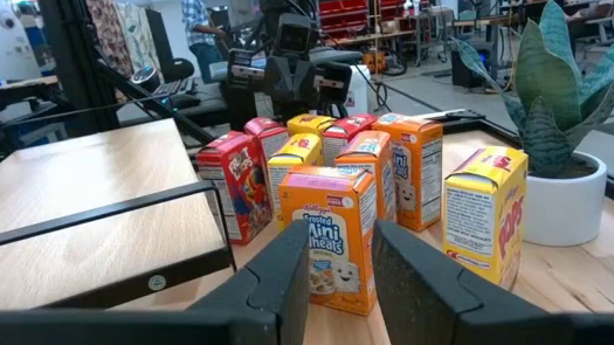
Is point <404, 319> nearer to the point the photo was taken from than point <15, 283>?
Yep.
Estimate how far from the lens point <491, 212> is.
10.6 in, roughly.
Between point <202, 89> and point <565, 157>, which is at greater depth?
It's point <202, 89>.
